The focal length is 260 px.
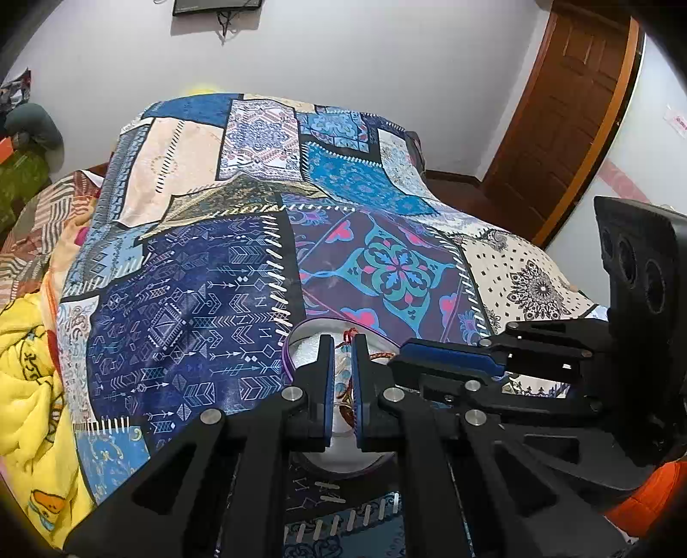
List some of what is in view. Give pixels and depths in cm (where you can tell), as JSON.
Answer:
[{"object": "patchwork bedspread", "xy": [180, 309], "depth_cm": 16.4}, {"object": "yellow blanket", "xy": [26, 386]}, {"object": "red cord", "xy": [349, 337]}, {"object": "brown door", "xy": [567, 107]}]

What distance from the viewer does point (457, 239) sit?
12.64 inches

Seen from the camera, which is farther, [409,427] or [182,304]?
[182,304]

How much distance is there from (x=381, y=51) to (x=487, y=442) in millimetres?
1578

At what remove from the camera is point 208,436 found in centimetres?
5.5

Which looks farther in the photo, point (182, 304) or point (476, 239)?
point (476, 239)

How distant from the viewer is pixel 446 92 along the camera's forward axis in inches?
51.47

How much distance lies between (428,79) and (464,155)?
77.0cm

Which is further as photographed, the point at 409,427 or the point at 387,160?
the point at 387,160

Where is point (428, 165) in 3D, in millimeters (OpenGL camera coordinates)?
(621, 828, -1779)

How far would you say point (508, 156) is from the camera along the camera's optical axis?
5.338ft

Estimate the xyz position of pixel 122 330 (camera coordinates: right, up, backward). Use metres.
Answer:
(-0.179, -0.044, -0.153)

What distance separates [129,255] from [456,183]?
7.264 ft

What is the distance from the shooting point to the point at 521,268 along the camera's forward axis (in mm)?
315

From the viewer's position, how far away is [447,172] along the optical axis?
1893 millimetres

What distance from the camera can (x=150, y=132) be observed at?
35.5 cm

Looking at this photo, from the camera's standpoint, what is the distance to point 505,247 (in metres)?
0.339

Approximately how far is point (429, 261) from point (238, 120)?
534 mm
